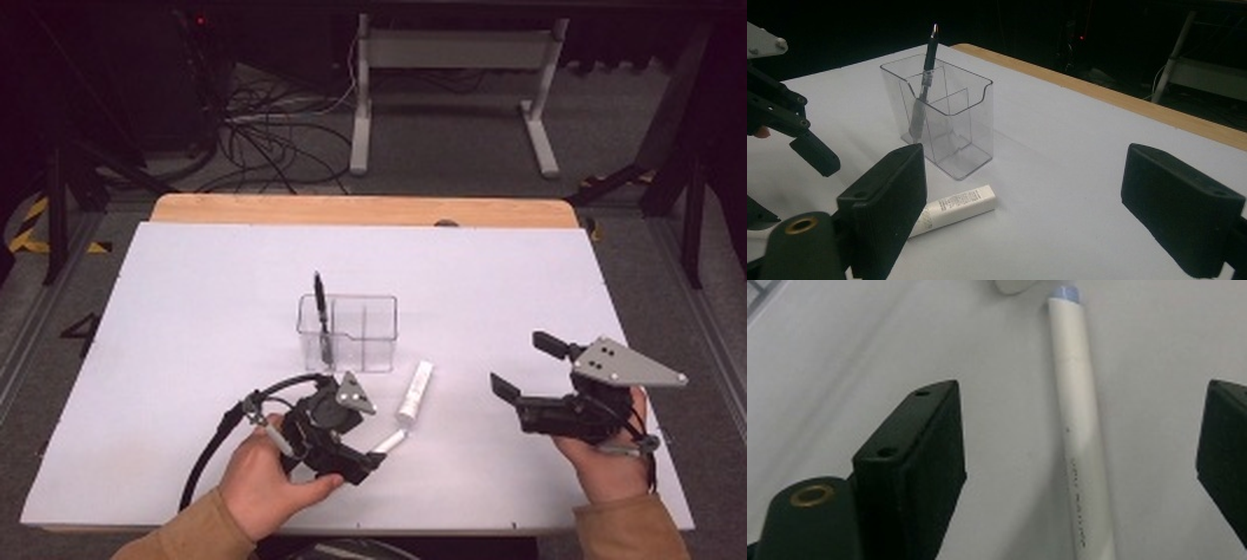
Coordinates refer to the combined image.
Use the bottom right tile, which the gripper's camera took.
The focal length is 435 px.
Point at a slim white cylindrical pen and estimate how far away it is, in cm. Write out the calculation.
Position in the image: (1085, 492)
Opposite edges: (1070, 481), (1105, 477)
Size in the image = √((1105 - 1070)² + (481 - 477)²) = 35 px
Real size ≈ 1.2 cm
Depth = focal length · real size / size in the image = 435 · 1.2 / 35 = 14.9 cm
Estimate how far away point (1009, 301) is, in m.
0.161
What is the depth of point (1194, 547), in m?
0.146
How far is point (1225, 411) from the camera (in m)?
0.096
